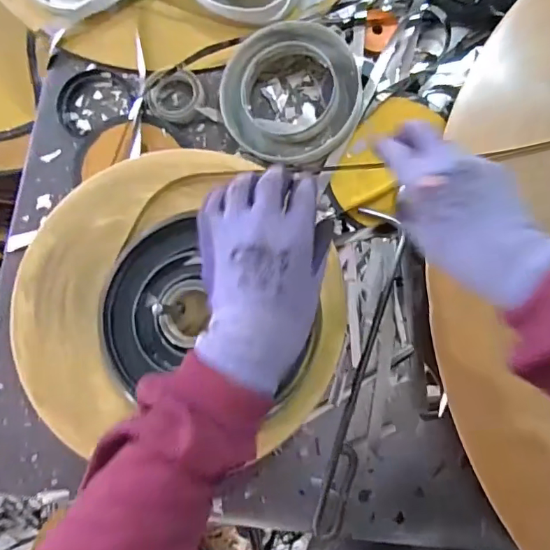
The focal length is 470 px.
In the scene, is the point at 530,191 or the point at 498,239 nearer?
the point at 498,239

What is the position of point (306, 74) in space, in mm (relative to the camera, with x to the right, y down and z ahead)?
(38, -223, 512)

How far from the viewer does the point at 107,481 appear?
30.6cm

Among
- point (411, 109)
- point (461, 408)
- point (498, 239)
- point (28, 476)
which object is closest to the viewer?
point (498, 239)

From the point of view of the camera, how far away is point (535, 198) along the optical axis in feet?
1.367

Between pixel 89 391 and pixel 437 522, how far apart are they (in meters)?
0.347

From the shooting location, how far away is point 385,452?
1.537 ft

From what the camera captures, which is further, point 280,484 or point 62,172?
point 62,172

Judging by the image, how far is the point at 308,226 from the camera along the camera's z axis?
325mm

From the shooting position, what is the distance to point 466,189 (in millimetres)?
289

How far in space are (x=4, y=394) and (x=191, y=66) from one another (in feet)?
1.251

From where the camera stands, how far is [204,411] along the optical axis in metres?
0.293

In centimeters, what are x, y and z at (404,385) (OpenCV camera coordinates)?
(13.3, 11.0, 46.9)

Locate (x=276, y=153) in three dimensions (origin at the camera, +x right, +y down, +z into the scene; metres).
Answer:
(0.005, -0.130, 0.499)

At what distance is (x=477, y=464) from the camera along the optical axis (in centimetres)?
40.4

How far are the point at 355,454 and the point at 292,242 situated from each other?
0.262 meters

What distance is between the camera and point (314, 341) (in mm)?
430

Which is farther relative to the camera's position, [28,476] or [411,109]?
[28,476]

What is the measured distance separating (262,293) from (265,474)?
9.79 inches

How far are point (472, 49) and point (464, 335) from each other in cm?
31.0

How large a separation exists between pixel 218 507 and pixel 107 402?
0.147m

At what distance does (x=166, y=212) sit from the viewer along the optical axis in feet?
1.483

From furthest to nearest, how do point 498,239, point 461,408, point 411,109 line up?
1. point 411,109
2. point 461,408
3. point 498,239
